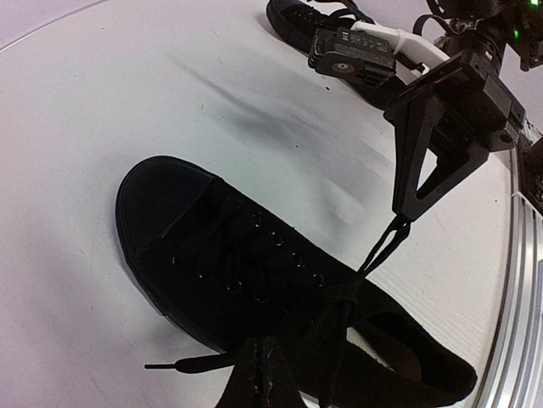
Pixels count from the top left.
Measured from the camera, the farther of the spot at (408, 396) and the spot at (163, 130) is the spot at (163, 130).
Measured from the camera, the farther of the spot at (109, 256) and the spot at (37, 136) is the spot at (37, 136).
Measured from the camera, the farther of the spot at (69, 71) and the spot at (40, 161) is the spot at (69, 71).
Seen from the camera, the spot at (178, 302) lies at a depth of 0.146m.
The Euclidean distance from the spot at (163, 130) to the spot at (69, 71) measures 0.162m.
